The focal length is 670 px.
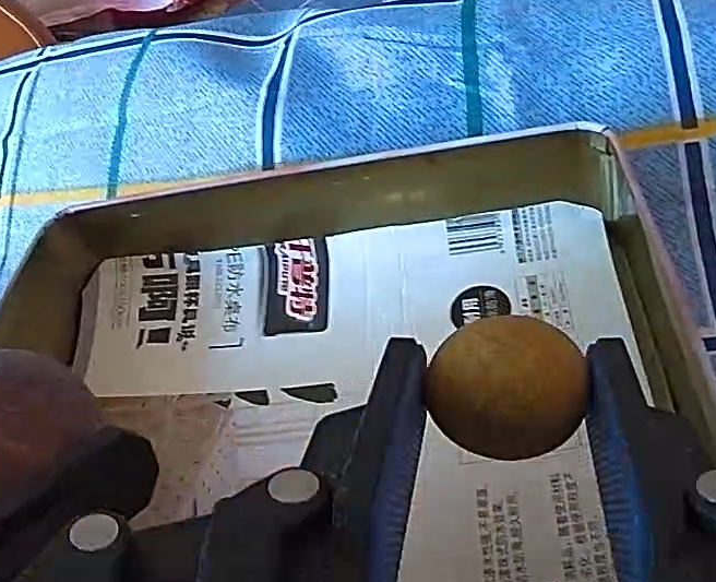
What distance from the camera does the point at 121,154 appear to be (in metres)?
0.278

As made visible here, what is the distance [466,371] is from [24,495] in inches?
3.22

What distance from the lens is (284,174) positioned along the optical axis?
0.215m

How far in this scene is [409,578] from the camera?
0.507ft

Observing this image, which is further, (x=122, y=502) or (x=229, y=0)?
(x=229, y=0)

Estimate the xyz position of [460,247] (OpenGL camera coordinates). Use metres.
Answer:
(0.034, 0.014, -0.222)

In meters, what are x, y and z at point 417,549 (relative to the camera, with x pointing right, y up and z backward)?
(0.012, -0.065, -0.160)

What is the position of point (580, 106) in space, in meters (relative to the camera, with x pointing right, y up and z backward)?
(0.078, 0.065, -0.221)

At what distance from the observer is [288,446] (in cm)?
19.3

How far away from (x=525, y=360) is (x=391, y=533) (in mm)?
39

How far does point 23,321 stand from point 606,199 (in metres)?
0.199

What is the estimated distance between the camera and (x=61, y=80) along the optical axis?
11.87 inches

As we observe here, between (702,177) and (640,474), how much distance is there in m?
0.155

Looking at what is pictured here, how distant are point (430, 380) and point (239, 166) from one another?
164 mm

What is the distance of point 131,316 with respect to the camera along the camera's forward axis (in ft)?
0.792

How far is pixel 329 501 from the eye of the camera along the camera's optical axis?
3.30 inches

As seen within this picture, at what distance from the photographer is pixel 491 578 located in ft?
0.489

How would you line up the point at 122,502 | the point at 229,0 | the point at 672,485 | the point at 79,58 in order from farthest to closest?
the point at 229,0 > the point at 79,58 > the point at 122,502 > the point at 672,485

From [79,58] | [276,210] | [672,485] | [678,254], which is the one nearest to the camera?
[672,485]

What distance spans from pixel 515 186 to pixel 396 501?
0.461ft

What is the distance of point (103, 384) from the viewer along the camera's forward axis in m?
0.228

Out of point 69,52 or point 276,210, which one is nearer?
point 276,210
